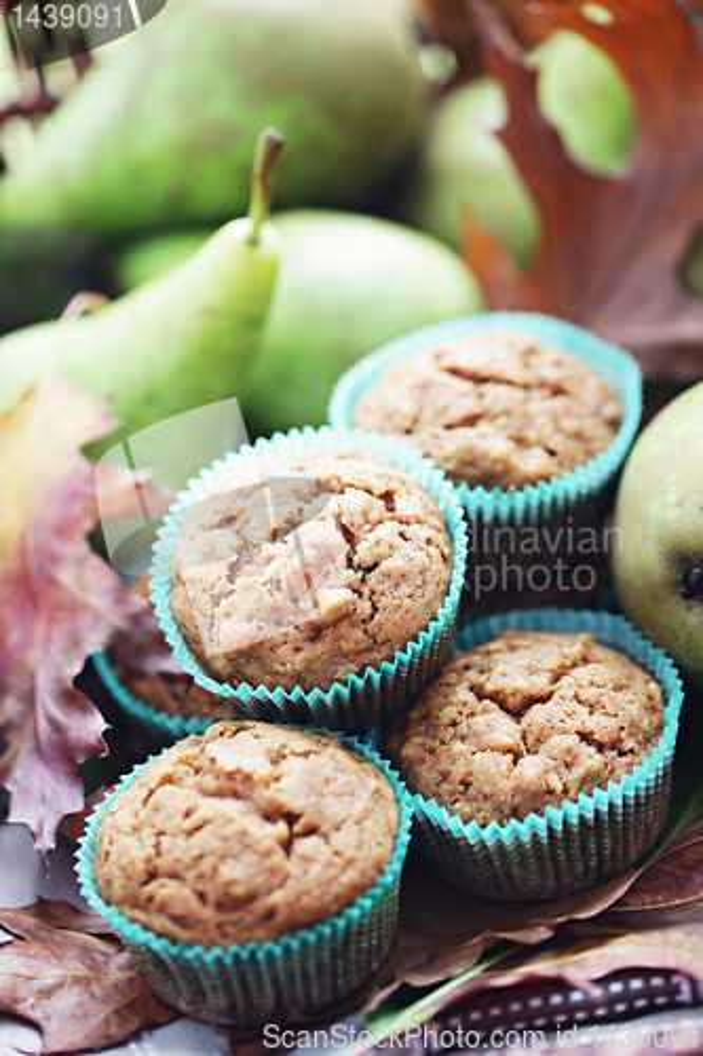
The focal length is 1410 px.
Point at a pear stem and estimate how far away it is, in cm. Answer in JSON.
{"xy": [262, 178], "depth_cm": 36.3}
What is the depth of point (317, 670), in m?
0.30
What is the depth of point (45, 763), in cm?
33.2
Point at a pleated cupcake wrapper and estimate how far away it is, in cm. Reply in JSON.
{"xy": [262, 966], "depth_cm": 27.4}
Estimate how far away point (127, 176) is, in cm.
43.2
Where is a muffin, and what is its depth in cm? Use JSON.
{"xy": [252, 869], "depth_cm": 27.2}
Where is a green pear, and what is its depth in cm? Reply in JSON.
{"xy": [332, 303], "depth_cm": 40.7}
